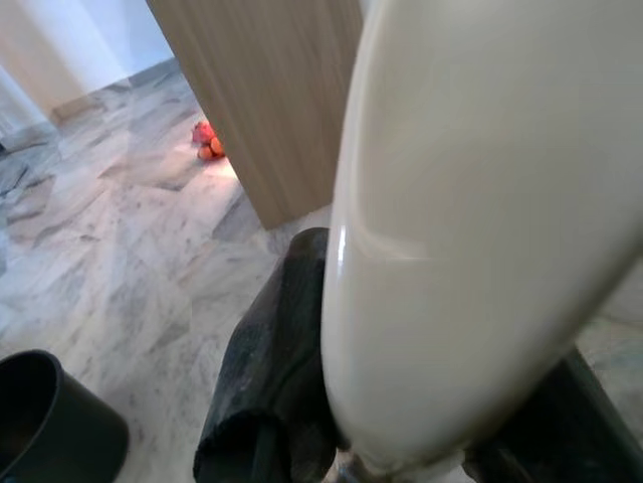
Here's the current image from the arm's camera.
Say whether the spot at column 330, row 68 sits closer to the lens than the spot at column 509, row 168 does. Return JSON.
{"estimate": false}
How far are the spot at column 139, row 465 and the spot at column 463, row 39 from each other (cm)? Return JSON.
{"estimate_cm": 105.3}
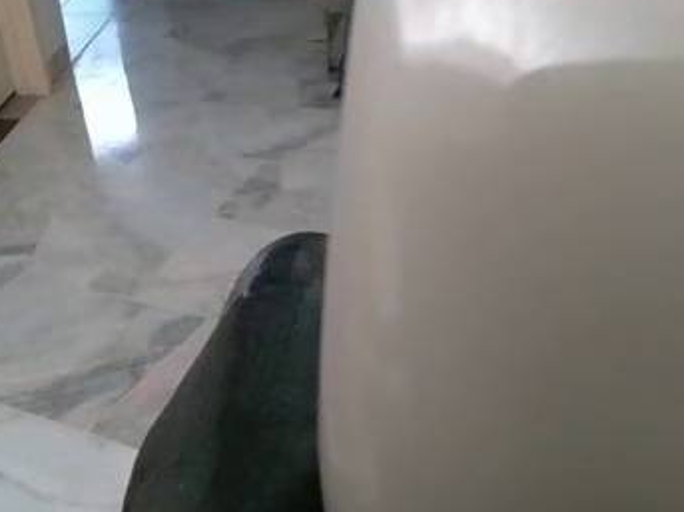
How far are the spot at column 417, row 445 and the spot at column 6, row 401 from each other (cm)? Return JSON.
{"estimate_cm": 125.4}
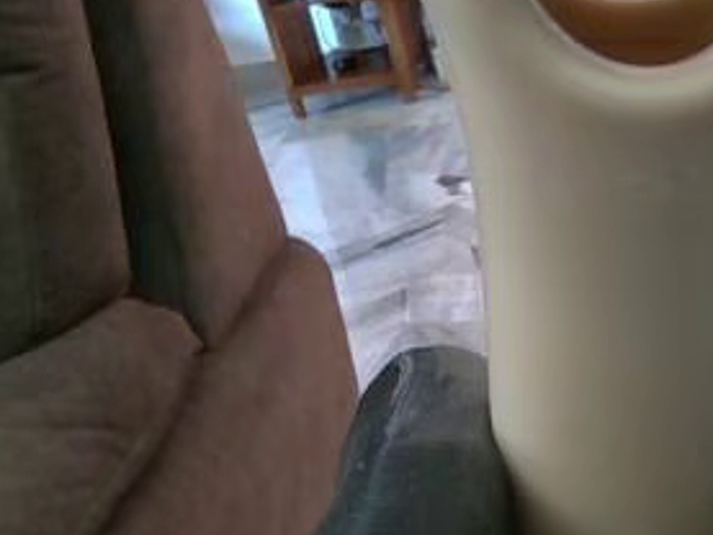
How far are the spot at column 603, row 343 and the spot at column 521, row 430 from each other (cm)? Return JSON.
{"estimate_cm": 1.1}
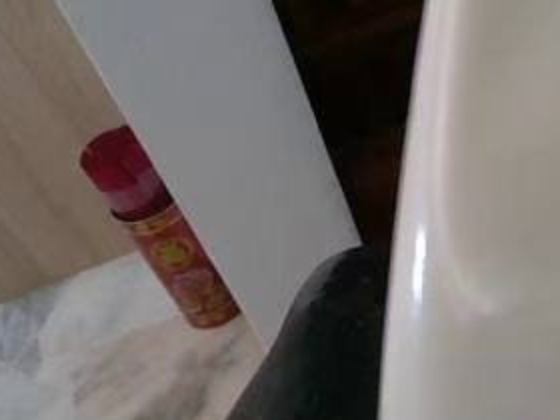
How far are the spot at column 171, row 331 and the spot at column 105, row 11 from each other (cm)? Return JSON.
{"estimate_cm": 65.4}
